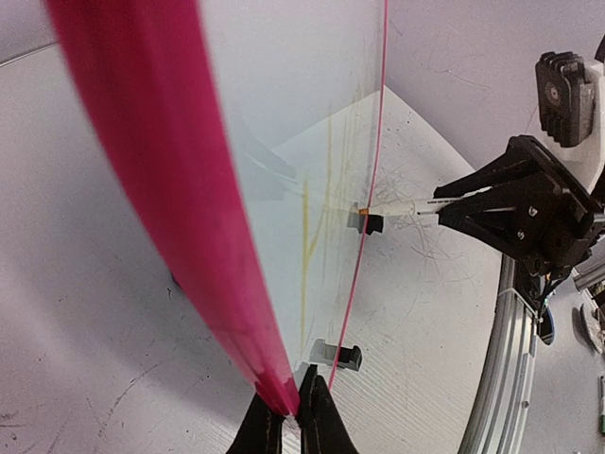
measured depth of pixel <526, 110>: 51.0 centimeters
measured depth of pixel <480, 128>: 58.6 centimeters
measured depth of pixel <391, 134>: 51.3 centimeters
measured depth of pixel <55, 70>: 29.2 centimeters
